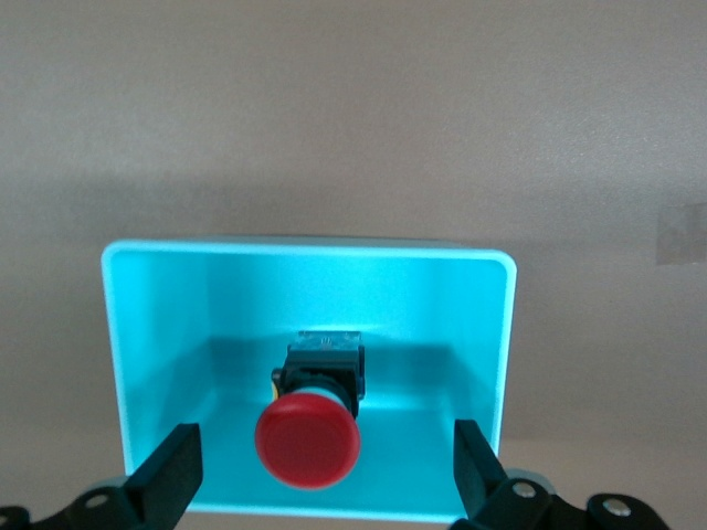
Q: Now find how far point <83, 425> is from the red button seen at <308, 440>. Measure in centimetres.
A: It's about 17.0 centimetres.
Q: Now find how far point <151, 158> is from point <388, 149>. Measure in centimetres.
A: It's about 11.7 centimetres.
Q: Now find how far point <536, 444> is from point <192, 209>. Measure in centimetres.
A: It's about 22.3 centimetres.
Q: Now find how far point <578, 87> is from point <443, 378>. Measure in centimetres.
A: It's about 15.6 centimetres.
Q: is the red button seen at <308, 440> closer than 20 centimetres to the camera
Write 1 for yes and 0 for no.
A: 1
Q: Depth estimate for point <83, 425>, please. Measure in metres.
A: Close to 0.243 metres.
